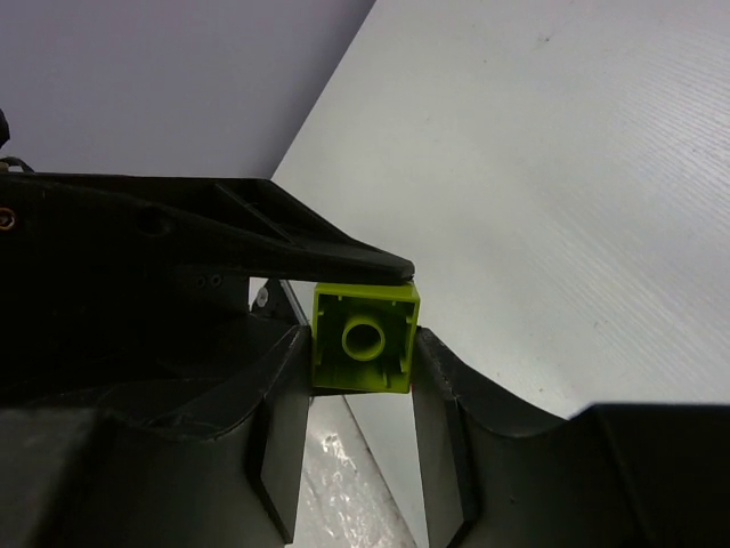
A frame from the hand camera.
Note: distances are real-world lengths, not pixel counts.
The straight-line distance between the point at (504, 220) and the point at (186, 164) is 51.1cm.
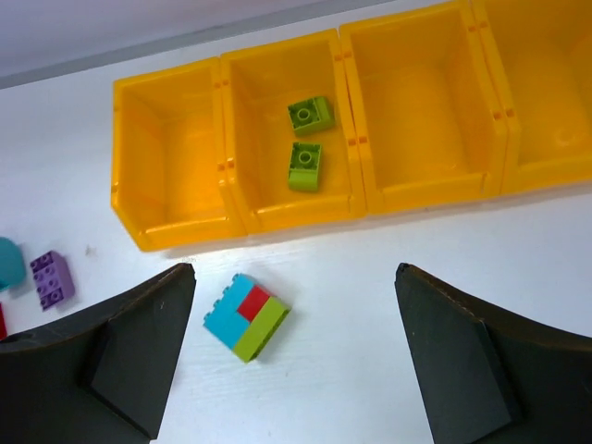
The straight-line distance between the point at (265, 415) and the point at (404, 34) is 39.4cm.
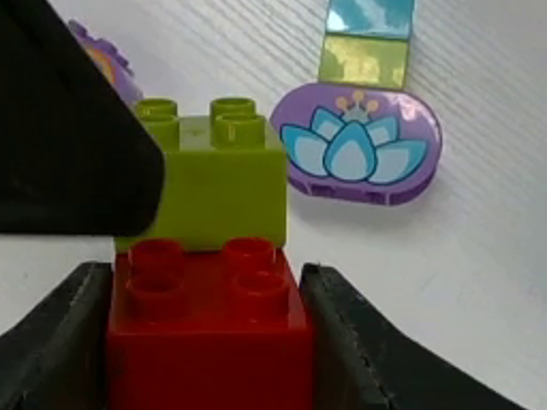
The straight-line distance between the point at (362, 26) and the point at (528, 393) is 14.8cm.
